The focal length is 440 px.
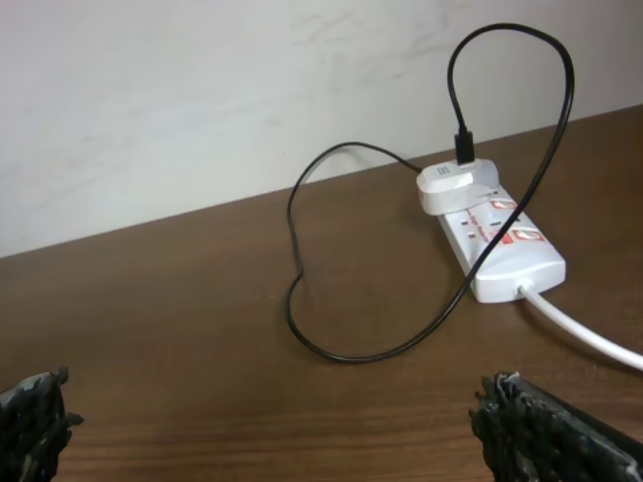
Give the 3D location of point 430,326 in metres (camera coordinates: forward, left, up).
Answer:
(0.327, -0.078, -0.062)

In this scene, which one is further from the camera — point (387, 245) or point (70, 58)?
point (70, 58)

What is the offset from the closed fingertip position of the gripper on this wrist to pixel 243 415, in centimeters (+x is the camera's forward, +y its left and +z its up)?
(20.5, 4.4, -8.8)

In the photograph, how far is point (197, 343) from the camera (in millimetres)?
377

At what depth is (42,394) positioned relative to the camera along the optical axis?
80 mm

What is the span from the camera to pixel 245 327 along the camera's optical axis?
38.0 centimetres

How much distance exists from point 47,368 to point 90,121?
34.4 centimetres

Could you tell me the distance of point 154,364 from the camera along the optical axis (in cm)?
36.6

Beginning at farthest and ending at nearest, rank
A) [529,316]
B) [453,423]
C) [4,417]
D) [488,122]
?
[488,122]
[529,316]
[453,423]
[4,417]

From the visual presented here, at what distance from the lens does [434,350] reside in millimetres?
311

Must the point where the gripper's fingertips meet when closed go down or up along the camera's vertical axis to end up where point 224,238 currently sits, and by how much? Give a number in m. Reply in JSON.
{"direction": "up", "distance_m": 0.037}

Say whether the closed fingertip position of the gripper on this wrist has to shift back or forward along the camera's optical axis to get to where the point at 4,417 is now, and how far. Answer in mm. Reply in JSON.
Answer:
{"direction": "back", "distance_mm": 26}

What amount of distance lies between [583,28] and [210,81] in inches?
17.21

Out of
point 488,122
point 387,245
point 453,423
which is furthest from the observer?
point 488,122

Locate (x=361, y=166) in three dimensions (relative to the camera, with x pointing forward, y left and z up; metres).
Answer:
(0.601, -0.052, 0.101)

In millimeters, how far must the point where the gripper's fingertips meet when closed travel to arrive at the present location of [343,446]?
193

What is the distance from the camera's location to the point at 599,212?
1.312 feet

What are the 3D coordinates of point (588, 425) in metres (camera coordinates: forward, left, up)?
(0.074, -0.042, -0.029)

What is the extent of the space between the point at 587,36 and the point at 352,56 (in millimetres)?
262

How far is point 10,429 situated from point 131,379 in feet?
1.045

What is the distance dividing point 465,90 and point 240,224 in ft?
1.067

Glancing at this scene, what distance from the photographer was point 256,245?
1.646 feet

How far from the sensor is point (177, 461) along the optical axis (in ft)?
0.913

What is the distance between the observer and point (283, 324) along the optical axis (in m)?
0.372

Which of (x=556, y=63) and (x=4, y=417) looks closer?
(x=4, y=417)

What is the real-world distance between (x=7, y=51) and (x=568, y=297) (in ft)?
2.249
